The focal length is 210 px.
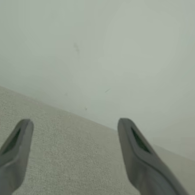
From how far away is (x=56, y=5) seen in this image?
1.879ft

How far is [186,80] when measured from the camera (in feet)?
2.580

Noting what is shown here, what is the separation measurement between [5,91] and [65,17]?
305 millimetres

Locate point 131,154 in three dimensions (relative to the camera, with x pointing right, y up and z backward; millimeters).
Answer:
(13, -23, -86)

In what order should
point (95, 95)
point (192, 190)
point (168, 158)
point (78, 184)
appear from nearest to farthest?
point (78, 184) < point (192, 190) < point (168, 158) < point (95, 95)

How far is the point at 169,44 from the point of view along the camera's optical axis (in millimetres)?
707

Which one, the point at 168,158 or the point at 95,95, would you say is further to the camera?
the point at 95,95

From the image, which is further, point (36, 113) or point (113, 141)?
point (113, 141)

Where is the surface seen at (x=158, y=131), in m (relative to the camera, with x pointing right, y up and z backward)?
(0.238, -0.137, -0.876)

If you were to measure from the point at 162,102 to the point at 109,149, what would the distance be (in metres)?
0.474

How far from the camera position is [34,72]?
643 mm

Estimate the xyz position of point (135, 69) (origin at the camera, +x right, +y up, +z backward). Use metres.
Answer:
(0.121, 0.092, -0.718)

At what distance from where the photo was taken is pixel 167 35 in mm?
692

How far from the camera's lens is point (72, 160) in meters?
0.301

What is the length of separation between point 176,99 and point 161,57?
18.7cm

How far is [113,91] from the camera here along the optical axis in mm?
742

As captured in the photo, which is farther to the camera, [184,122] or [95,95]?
[184,122]

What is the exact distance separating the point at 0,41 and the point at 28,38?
8.0 centimetres

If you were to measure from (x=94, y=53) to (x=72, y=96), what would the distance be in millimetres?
159

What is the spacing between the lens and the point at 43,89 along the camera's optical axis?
2.227 ft

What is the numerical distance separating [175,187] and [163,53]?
693 millimetres

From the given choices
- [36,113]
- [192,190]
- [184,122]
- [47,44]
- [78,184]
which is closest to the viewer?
[78,184]

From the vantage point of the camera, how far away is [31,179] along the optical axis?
234 mm
